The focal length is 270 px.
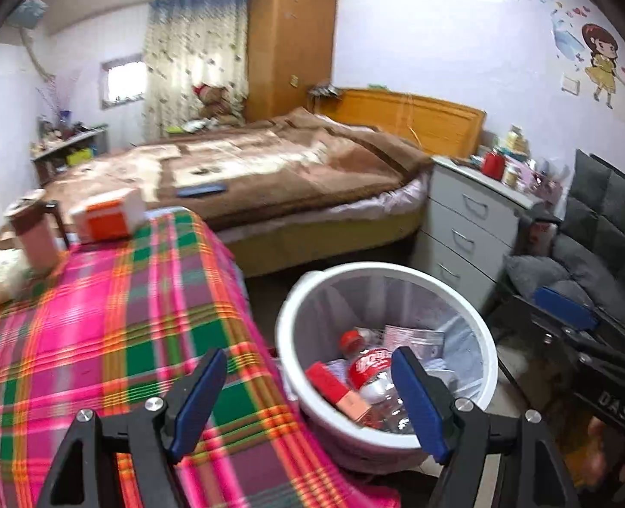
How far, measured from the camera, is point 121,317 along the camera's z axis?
0.769 ft

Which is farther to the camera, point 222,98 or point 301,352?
point 222,98

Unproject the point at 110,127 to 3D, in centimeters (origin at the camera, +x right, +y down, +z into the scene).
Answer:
(-192.8, -129.6, 179.8)

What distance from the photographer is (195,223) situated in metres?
0.41

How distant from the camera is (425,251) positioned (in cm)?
98.6

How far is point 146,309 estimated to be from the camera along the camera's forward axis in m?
0.25

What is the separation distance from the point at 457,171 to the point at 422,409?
87.8 cm

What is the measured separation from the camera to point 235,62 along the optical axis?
2.04 m

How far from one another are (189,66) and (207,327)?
8.987 feet

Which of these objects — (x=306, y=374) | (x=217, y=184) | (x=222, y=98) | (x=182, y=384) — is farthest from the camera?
(x=222, y=98)

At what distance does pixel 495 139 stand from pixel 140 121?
2.80 m

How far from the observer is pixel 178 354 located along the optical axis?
0.21 m

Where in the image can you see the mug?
(34,236)

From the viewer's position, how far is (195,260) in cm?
33.0

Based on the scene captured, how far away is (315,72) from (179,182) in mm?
1701

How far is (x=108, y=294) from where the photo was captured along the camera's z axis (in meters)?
0.26

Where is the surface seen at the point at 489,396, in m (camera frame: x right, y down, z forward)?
(0.168, 0.128, 0.180)

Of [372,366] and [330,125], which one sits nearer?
[372,366]
